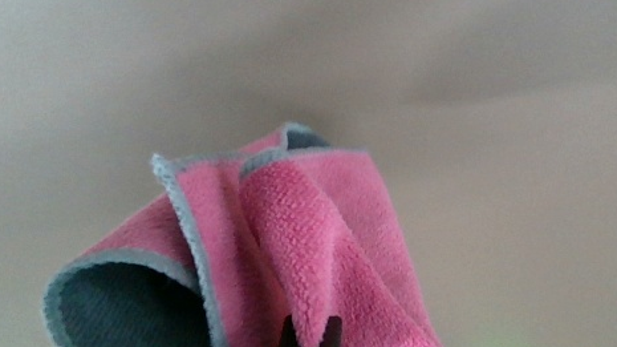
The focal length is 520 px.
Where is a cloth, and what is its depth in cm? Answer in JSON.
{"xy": [263, 231], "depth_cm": 15.4}
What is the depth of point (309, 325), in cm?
14.0
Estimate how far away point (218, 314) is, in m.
0.142
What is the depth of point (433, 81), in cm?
39.2
